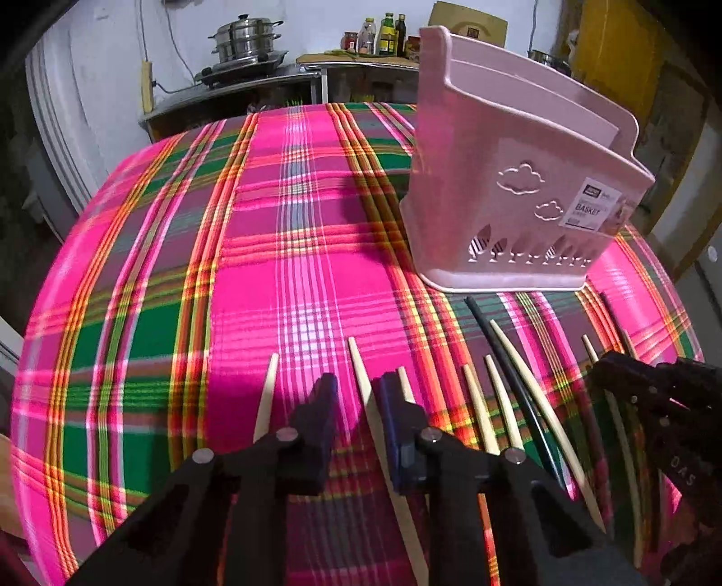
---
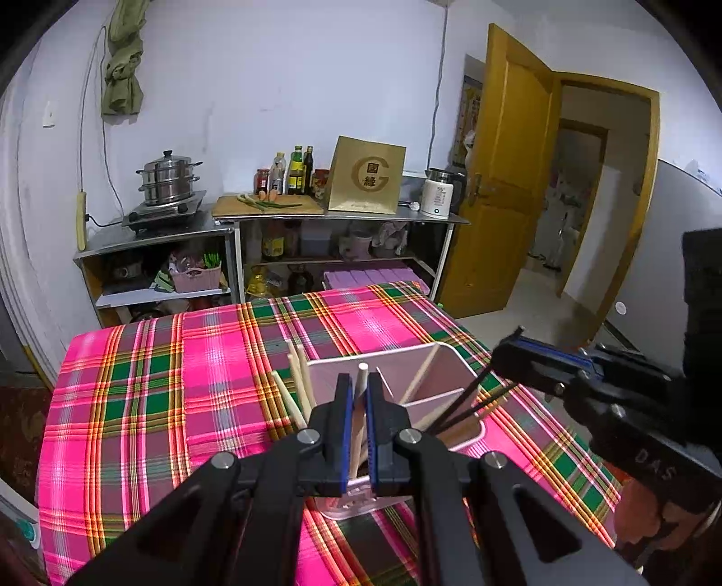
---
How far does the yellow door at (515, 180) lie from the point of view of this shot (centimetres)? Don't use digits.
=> one hundred thirty-seven centimetres
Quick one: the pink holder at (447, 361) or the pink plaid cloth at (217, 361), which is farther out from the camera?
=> the pink plaid cloth
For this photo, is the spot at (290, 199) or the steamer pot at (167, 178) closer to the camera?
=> the steamer pot at (167, 178)
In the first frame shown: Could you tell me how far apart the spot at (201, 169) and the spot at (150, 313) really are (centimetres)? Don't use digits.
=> nineteen centimetres
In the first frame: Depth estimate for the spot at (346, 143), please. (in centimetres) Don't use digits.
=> twenty-seven centimetres
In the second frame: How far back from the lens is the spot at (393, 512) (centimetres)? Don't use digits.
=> twenty-three centimetres
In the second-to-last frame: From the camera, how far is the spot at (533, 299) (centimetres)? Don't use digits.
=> sixteen centimetres
